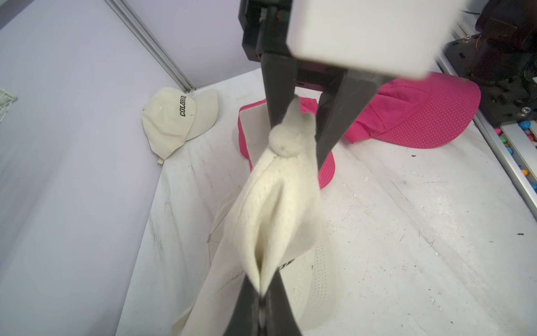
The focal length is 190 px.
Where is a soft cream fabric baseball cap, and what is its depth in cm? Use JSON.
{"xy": [178, 117], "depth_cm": 55.7}
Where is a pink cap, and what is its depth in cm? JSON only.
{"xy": [418, 113], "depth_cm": 33.9}
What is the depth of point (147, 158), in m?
0.55
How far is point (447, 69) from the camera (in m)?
0.38
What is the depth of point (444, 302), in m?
0.25
